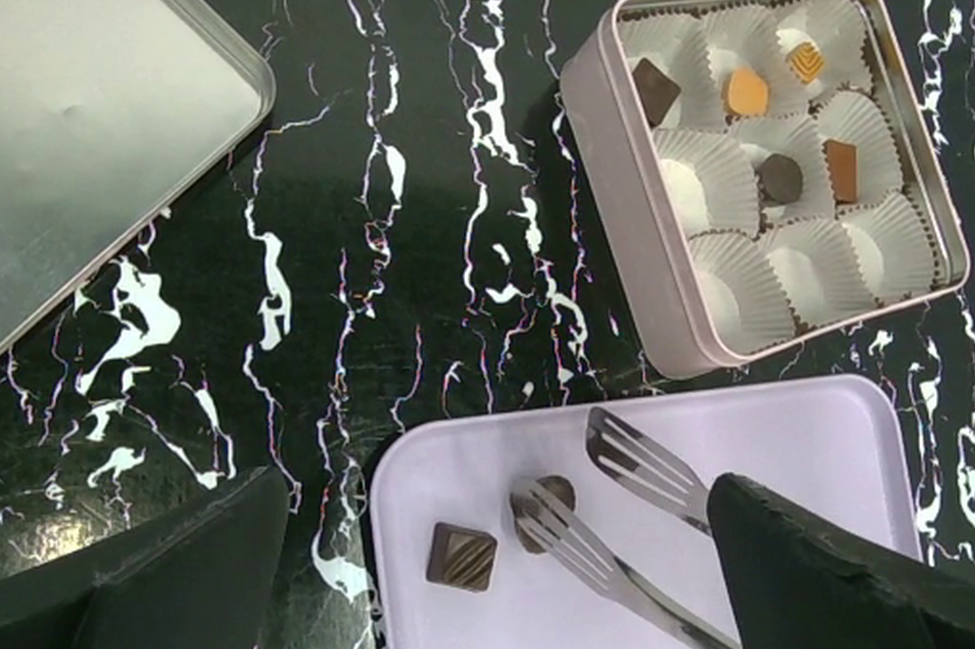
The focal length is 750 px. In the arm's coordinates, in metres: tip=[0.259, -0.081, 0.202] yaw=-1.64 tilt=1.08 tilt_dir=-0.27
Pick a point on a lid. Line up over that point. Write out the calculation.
Lid: at (68, 83)
Going straight down, the gripper lands at: (346, 510)
Offset right in the image ~ -0.125 m
Offset up in the image ~ 0.174 m
Image right, in the arm's axes = (cos(yaw), sin(yaw)) = (cos(-1.64), sin(-1.64)) = (-0.069, -0.998)
Image up, in the arm's axes = (-sin(yaw), cos(yaw)) = (0.998, -0.069)
Move = offset right * image right + offset up * image up = -0.125 * (-0.069, -0.998) + 0.174 * (0.998, -0.069) = (0.182, 0.113) m
New position = tip + move = (0.259, -0.081) + (0.182, 0.113) = (0.441, 0.032) m
Length of the move = sqrt(0.182**2 + 0.113**2) = 0.214 m
Lined up before moving (within 0.02 m)? 0.214 >= 0.02, so no
